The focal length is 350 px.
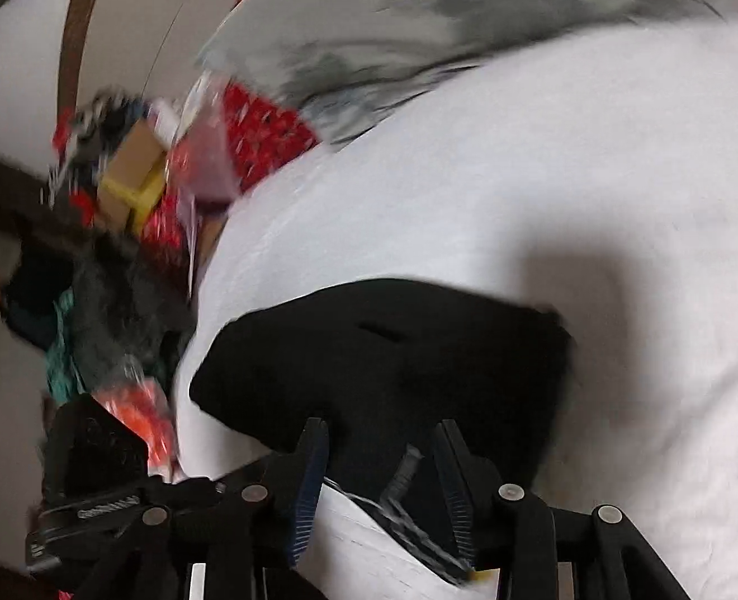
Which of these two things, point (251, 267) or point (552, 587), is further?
point (251, 267)

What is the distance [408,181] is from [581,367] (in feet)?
0.714

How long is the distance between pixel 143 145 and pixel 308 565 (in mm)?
1111

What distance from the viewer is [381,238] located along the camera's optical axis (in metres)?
0.289

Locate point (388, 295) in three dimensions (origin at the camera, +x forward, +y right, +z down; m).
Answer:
(0.238, 0.014, -0.003)

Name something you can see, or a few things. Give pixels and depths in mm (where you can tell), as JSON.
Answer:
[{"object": "cardboard box", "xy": [136, 175], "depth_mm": 811}, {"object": "sheet", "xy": [620, 206], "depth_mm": 154}, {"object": "dark drawstring", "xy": [405, 474]}, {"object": "pants", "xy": [396, 357]}, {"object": "grey blanket", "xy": [424, 38]}]

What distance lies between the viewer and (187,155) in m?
0.703

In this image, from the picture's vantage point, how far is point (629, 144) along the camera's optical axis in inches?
6.21

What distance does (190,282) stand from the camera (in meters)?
0.728

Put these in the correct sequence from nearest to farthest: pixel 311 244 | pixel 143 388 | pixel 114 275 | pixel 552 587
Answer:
pixel 552 587 → pixel 311 244 → pixel 143 388 → pixel 114 275

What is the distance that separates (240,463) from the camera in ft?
1.076

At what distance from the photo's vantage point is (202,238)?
30.67 inches

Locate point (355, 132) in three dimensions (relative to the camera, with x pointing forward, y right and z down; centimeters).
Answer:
(43.9, -2.0, -23.4)

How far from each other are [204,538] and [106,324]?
0.805m

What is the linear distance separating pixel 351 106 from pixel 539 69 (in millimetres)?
261

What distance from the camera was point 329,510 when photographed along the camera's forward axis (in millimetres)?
223

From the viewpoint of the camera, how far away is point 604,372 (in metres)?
0.134

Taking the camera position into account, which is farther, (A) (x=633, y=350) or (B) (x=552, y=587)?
(A) (x=633, y=350)
